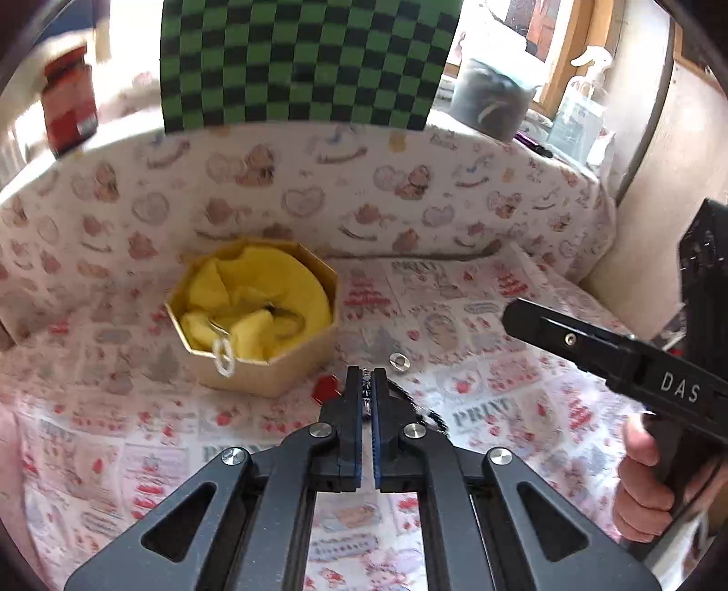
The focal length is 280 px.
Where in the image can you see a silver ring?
(400, 361)

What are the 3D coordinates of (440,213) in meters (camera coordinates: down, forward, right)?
(-0.091, 0.264, 0.078)

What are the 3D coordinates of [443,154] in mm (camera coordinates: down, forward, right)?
(-128, 210, 70)

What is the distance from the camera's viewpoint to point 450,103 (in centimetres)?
25.6

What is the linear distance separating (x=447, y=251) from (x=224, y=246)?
243 mm

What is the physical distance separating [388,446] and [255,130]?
199 millimetres

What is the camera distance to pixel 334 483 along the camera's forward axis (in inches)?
2.59

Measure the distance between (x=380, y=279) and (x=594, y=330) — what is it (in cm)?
20.1

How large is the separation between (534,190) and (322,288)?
0.880 feet

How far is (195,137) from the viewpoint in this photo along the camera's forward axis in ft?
0.47

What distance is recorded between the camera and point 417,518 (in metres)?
0.14

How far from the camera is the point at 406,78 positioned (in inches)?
5.17

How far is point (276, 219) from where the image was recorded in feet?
0.74

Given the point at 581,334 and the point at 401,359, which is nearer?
the point at 581,334

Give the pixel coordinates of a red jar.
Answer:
(67, 109)

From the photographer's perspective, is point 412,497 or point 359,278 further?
point 359,278

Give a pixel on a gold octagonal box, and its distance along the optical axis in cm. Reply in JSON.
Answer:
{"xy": [268, 364], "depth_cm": 14.3}

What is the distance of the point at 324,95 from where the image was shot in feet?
0.43

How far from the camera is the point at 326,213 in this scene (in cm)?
23.5

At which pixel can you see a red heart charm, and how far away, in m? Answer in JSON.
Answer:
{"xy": [326, 388], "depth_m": 0.181}

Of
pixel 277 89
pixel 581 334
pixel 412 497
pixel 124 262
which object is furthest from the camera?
pixel 124 262
